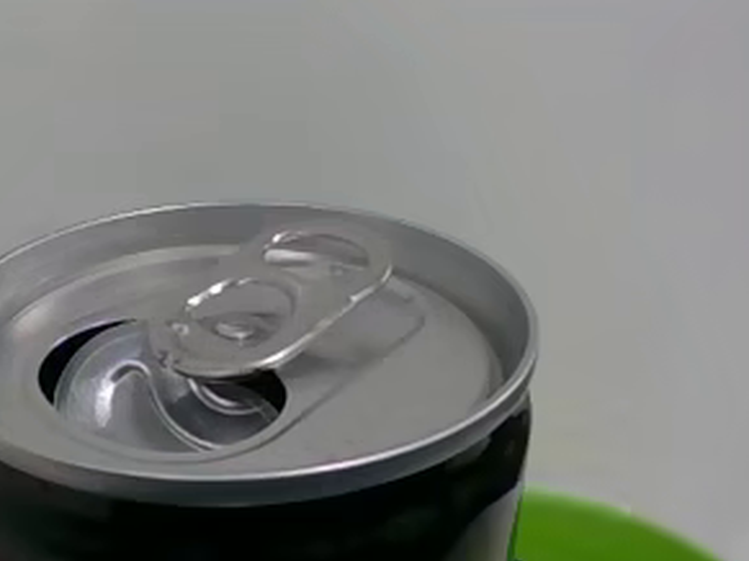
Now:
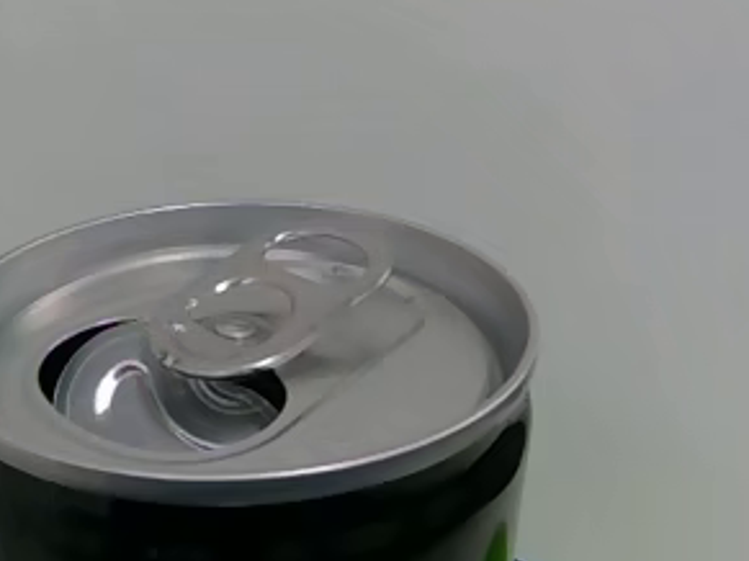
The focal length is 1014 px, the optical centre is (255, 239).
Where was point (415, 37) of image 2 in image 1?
[289, 30]
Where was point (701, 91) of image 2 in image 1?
[492, 94]
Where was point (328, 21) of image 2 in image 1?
[232, 14]
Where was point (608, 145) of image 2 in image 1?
[424, 123]
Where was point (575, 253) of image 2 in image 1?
[400, 197]
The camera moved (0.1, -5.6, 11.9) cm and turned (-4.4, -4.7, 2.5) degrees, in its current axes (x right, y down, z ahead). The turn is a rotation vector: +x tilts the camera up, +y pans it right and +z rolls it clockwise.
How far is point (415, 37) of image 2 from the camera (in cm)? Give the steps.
Match in image 1: (289, 30)
Lens distortion: small
With the camera's turn undone = (289, 30) rotated by (4.4, 4.7, -2.5) degrees = (363, -57)
Shift in y = -57 - 37 = -94 px
Pixels from centre = -57 - 239 = -296 px
Depth = (focal length * move down - pixels from centre * move ahead) / shift = (1014 * (-5.6) - (-296) * 11.9) / (-94) = (-5678.4 - (-3522.4)) / (-94) = -2156 / (-94) = 22.9 cm
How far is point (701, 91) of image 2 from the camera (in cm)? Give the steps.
Match in image 1: (492, 94)
Lens distortion: small
With the camera's turn undone = (492, 94) rotated by (4.4, 4.7, -2.5) degrees = (577, -3)
Shift in x = 577 - 701 = -124 px
Pixels from centre = 577 - 255 = 322 px
Depth = (focal length * move right - pixels from centre * move ahead) / shift = (1014 * 0.1 - 322 * 11.9) / (-124) = (101.4 - 3831.8) / (-124) = -3730.4 / (-124) = 30.1 cm
